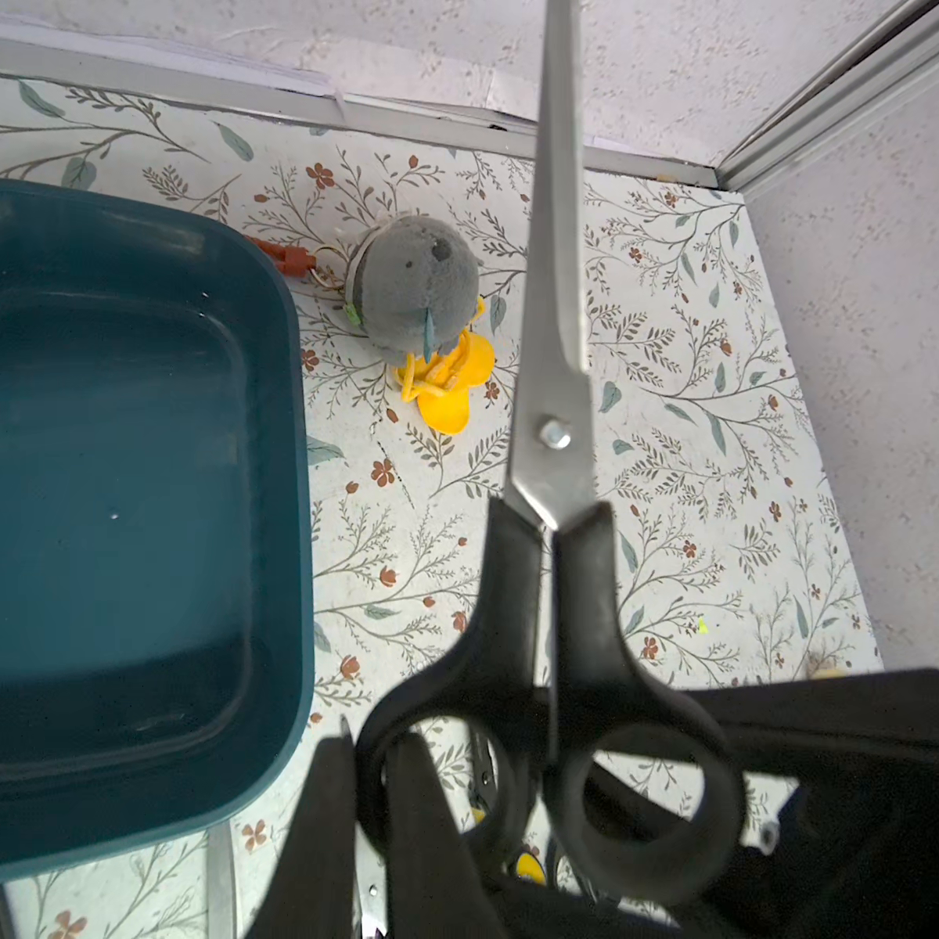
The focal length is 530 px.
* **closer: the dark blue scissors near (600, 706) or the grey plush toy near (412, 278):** the dark blue scissors
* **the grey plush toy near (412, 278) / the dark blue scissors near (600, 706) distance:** 23.6 cm
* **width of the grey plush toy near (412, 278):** 7.2 cm
